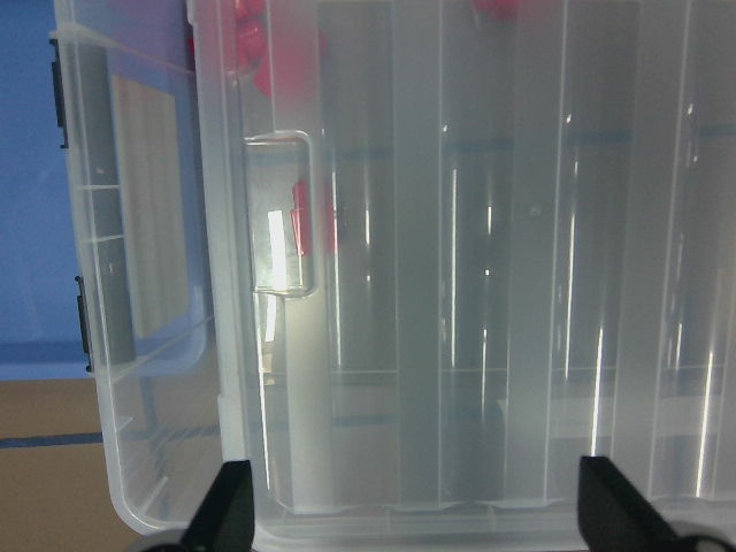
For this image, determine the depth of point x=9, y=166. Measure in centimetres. 43.2 centimetres.
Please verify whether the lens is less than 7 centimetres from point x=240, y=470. No.
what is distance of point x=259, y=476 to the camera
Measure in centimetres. 31.4 centimetres.
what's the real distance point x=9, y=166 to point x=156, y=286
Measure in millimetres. 207 millimetres.
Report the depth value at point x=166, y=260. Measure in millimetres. 352 millimetres.
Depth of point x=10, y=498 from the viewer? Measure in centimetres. 49.3 centimetres.
